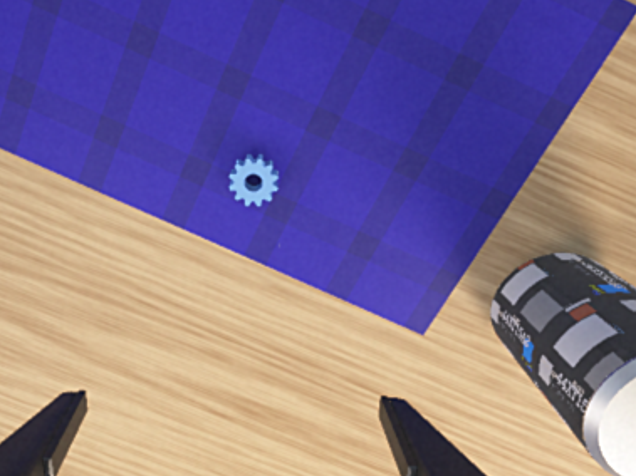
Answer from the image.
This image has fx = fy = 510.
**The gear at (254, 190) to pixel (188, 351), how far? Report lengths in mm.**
128 mm

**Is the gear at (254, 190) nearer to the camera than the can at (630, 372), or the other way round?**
The can

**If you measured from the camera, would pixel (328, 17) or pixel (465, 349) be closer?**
Pixel (328, 17)

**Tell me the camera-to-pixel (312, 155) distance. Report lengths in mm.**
304 mm

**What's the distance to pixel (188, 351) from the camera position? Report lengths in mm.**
345 mm

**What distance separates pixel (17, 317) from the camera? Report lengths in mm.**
326 mm

